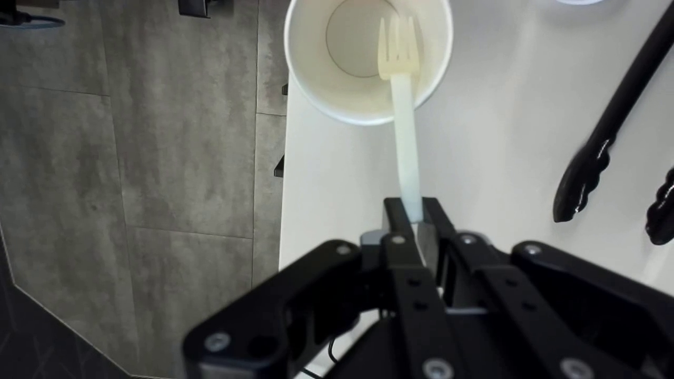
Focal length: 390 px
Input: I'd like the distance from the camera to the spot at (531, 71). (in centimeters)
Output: Measured from the camera, the spot at (531, 71) is 33.2 cm away.
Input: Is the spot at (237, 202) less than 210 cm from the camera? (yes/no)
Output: yes
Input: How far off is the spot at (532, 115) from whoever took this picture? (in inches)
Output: The spot at (532, 115) appears at a camera distance of 13.6 in.
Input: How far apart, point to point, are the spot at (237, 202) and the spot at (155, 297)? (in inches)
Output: The spot at (237, 202) and the spot at (155, 297) sit about 22.1 in from each other.
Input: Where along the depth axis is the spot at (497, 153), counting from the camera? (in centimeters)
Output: Along the camera's viewing axis, the spot at (497, 153) is 36.0 cm out.
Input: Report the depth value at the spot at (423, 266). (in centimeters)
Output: Along the camera's viewing axis, the spot at (423, 266) is 10.7 cm out.
